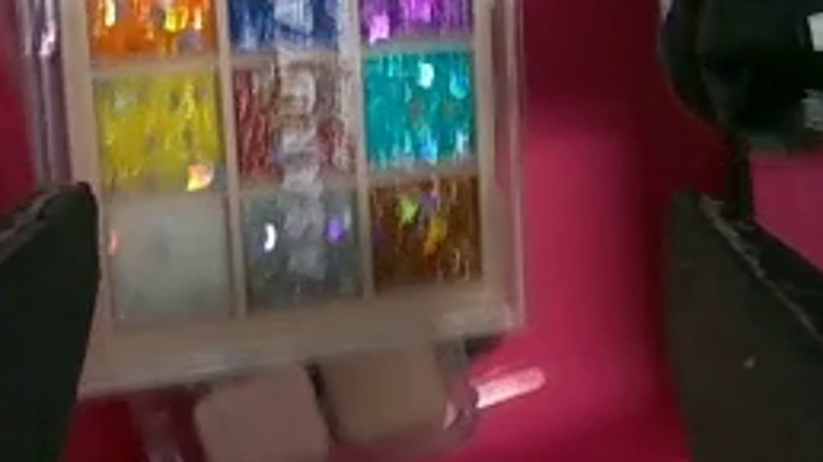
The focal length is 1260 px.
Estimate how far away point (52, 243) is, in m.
0.13
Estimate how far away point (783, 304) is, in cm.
10.3
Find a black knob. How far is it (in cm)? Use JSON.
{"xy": [786, 39], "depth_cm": 14.2}
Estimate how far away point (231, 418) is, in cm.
19.5
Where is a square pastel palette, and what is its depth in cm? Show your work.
Location: (275, 78)
Edge pixels: (41, 140), (513, 86)
Size in pixels = √((513 - 41)² + (140 - 86)²) = 475 px
Real size ≈ 7.0 cm
Depth = focal length · real size / size in pixels = 1260 · 7.0 / 475 = 18.6 cm
